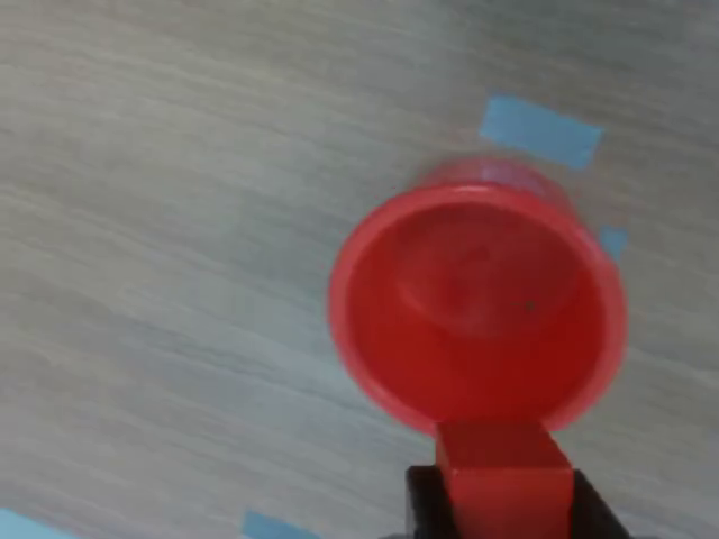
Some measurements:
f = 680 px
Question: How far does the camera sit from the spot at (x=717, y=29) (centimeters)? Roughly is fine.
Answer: Approximately 24 cm.

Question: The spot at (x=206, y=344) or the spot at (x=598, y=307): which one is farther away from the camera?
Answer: I think the spot at (x=206, y=344).

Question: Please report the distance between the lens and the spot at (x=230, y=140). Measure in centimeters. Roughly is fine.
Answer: It's roughly 30 cm from the lens.

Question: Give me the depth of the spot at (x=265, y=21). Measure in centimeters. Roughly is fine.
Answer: I'd estimate 28 cm.

